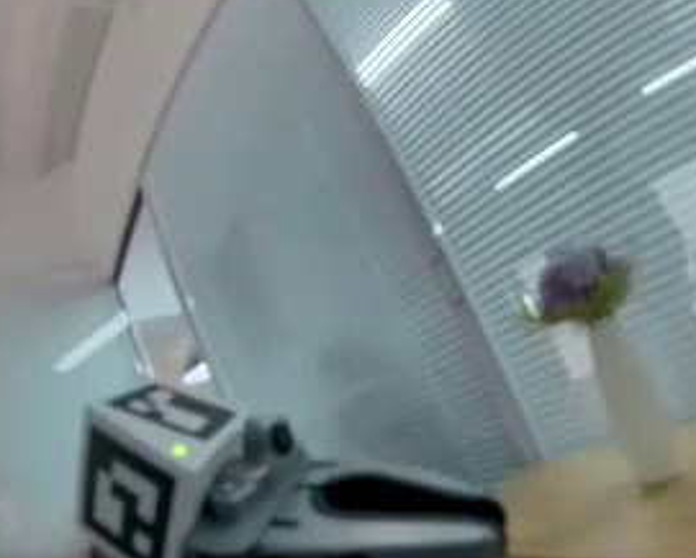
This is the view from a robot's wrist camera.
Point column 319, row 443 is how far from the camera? 1.068 m.
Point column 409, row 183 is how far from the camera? 0.796 m.
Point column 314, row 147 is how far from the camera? 0.981 m.
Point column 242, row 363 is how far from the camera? 1.305 m.
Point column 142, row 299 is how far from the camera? 2.424 m.
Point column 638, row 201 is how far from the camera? 0.512 m.
